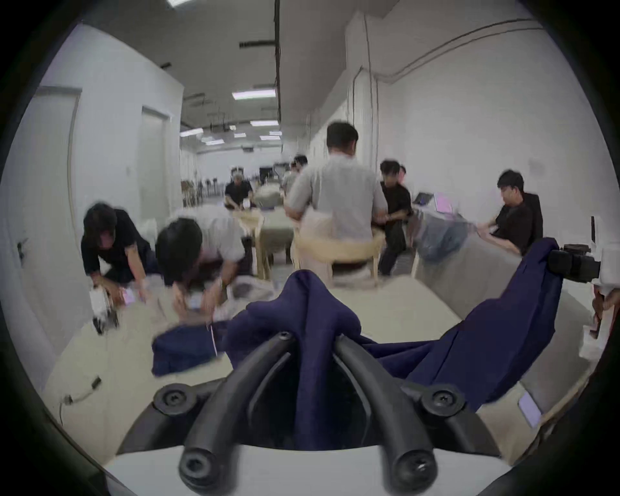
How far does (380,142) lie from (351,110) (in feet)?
3.824

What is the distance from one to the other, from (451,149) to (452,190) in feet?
1.875

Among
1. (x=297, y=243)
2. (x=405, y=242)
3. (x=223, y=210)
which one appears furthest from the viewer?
(x=405, y=242)

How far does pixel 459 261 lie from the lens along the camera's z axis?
0.670 meters

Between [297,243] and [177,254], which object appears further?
[297,243]

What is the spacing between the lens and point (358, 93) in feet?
9.370

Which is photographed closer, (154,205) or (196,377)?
(196,377)

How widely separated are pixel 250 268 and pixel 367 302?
2.411ft

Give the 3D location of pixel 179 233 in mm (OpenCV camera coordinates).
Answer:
(-505, -59, 592)

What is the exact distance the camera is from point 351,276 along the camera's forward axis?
1.038 metres

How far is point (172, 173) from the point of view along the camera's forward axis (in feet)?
8.534

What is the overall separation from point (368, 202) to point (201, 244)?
0.820 meters

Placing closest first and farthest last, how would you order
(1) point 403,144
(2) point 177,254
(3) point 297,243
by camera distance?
(2) point 177,254 < (3) point 297,243 < (1) point 403,144

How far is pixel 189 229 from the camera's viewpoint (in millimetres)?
635

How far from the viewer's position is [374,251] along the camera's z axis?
94.2 centimetres

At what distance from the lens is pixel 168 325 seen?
58.7cm

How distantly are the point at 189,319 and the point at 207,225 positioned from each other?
0.425 metres

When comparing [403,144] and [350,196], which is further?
[403,144]

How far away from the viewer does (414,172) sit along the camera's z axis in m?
2.597

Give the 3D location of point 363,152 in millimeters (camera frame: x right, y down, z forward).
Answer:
(1051, -1893, 3221)

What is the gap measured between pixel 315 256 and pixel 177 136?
3.692 m

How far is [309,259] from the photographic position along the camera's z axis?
0.966 metres

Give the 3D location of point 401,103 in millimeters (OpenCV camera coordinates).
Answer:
(1715, -2720, 2444)
